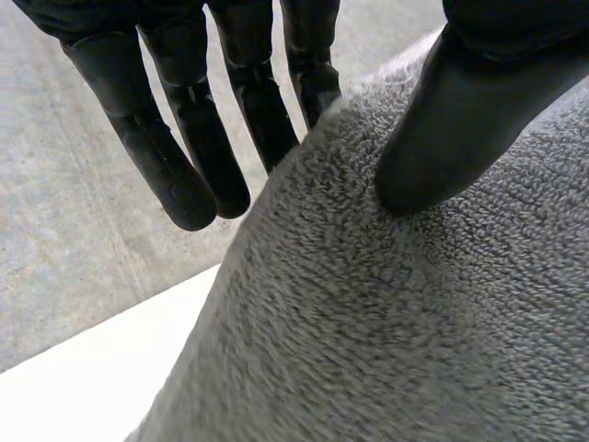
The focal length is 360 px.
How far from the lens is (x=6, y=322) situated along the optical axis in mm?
566

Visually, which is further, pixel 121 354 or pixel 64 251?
pixel 64 251

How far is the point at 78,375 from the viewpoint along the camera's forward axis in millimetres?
487

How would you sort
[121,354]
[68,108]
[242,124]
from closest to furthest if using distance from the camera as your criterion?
[121,354] < [68,108] < [242,124]

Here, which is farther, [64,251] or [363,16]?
[363,16]

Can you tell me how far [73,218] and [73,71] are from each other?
0.824ft

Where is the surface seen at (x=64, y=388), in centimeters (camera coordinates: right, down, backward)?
(-29.9, 21.3, -46.5)

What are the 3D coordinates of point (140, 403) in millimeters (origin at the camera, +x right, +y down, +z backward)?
(-171, 198, -395)

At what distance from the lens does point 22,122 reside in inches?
22.44

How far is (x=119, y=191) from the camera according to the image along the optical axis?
0.659m

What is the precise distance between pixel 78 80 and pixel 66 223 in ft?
0.808

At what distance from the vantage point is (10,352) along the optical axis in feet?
1.867

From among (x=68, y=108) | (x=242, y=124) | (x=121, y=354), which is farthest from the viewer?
(x=242, y=124)

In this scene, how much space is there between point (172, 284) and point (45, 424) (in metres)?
0.340

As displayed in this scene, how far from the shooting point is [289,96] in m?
0.879

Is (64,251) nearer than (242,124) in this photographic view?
Yes

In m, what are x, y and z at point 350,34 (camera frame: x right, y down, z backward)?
(0.134, -0.465, -0.881)

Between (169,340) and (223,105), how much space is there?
49.7cm

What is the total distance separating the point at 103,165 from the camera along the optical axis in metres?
0.642

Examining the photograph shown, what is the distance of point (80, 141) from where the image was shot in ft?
2.033

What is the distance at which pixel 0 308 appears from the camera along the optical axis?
561 millimetres

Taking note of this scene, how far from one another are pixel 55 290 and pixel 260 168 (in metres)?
0.469

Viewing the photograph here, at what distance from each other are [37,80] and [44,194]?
7.27 inches
